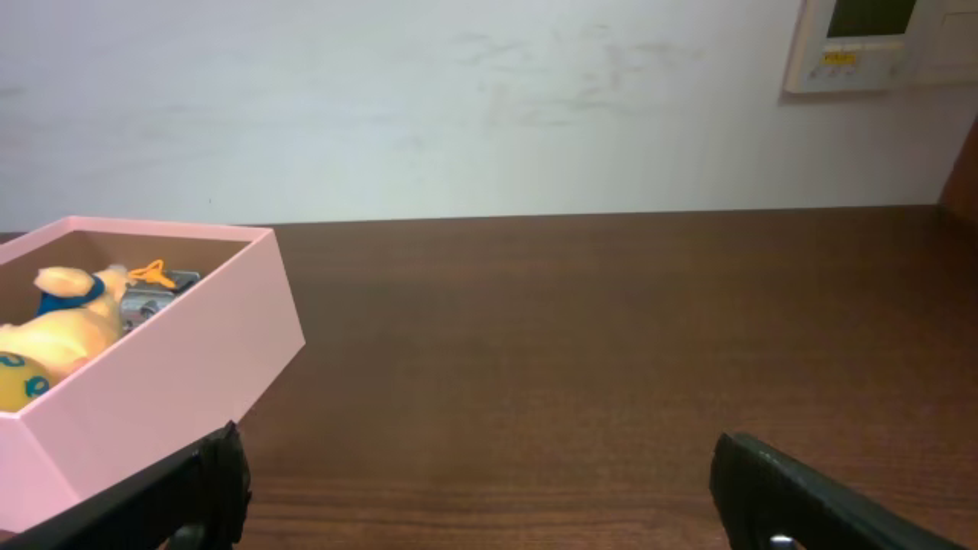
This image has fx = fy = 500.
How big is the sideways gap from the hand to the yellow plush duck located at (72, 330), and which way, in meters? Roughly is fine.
left: 0.28 meters
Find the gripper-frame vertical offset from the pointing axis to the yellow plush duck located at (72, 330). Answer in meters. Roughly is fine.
down: 0.10 meters
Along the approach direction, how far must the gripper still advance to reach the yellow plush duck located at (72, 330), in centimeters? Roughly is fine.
21 centimeters
